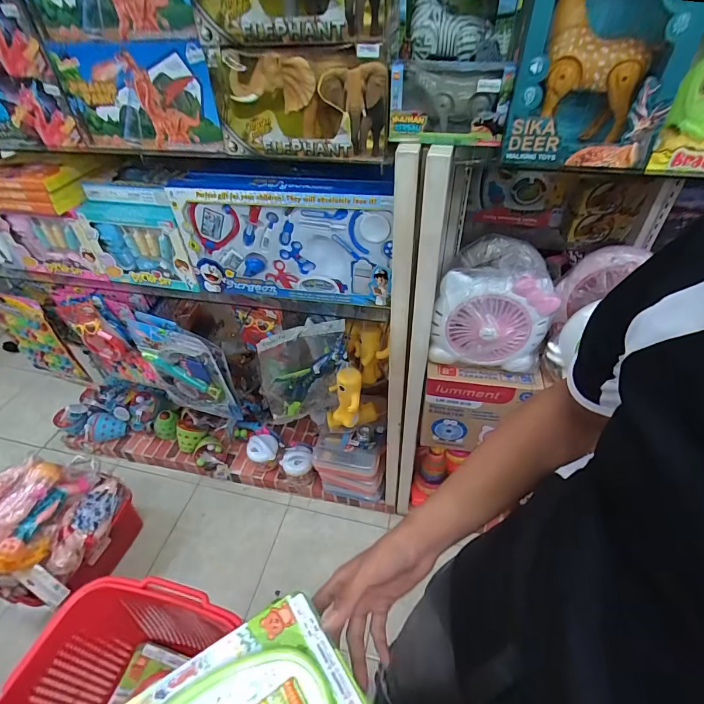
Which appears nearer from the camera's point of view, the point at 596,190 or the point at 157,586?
the point at 157,586

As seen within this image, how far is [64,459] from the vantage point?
1686 mm

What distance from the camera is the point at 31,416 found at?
1903 mm

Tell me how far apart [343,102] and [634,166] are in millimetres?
464

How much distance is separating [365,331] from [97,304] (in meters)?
0.790

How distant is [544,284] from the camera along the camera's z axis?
830 mm

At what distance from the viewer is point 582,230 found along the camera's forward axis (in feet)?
3.491

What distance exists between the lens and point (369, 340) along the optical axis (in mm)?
1185

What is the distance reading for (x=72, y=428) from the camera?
164.3 centimetres

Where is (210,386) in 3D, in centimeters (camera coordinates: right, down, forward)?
(-43.7, 10.6, 124.5)

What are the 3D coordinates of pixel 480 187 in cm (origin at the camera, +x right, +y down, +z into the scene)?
(35.5, -45.1, 110.8)

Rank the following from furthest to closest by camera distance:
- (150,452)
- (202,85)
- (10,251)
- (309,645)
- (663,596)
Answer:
(150,452)
(10,251)
(202,85)
(309,645)
(663,596)

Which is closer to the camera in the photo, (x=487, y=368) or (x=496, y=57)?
(x=496, y=57)

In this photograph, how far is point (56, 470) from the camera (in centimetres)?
119.1

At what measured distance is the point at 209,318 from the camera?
6.398 ft

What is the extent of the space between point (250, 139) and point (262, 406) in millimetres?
1197

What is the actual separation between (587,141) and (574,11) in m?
0.196

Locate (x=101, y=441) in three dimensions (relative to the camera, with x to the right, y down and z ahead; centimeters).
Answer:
(-102.7, 36.5, 165.1)

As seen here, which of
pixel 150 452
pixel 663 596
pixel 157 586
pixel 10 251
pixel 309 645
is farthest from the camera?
pixel 150 452

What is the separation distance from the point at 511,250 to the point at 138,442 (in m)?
1.581

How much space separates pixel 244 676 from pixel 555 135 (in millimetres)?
785

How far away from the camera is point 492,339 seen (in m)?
0.901

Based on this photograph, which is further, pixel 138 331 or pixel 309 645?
pixel 138 331
